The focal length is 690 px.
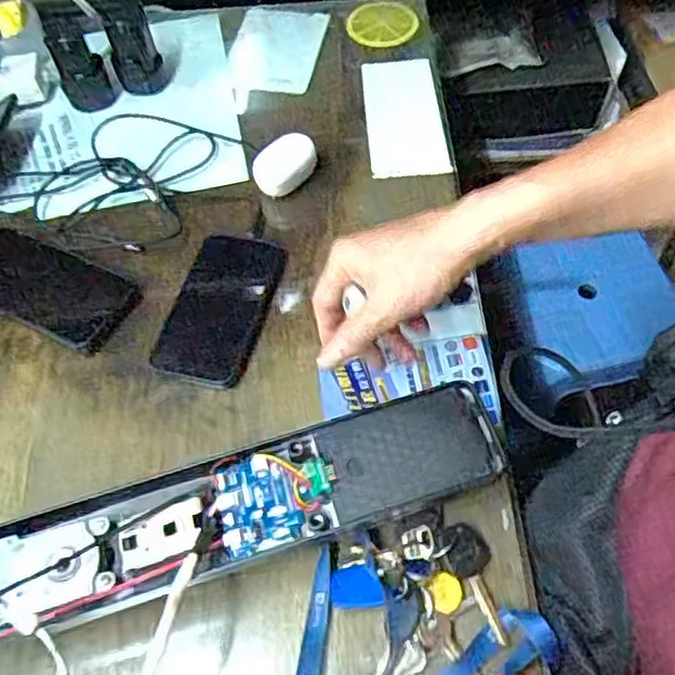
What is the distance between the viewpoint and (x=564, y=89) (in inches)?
41.38

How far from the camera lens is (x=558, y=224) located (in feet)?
1.350

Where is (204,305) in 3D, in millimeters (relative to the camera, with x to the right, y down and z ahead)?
(-115, -29, 607)

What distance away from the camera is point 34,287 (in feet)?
2.079

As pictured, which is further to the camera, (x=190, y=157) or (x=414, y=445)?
(x=190, y=157)

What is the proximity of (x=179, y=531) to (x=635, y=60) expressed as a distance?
0.984 metres

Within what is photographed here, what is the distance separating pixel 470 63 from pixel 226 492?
0.831 m

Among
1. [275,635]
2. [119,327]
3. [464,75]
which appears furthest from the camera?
[464,75]

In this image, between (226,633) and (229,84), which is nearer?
(226,633)

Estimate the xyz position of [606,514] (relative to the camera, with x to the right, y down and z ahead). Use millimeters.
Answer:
(183, 119, 465)

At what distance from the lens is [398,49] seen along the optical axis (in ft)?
2.568

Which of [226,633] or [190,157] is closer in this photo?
[226,633]

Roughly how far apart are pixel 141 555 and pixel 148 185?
14.65 inches

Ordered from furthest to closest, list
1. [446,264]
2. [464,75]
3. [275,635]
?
[464,75] → [275,635] → [446,264]

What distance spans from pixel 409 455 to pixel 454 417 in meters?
0.041

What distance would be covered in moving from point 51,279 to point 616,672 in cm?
54.7

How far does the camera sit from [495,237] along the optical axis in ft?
1.359

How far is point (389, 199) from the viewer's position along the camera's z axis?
0.666 metres

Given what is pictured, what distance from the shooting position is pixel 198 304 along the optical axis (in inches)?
23.98

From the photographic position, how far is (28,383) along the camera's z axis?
0.593 metres

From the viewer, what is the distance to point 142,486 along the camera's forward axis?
0.469m

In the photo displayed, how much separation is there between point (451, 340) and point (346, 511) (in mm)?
194

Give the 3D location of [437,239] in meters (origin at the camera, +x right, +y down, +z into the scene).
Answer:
(0.062, -0.061, 0.422)
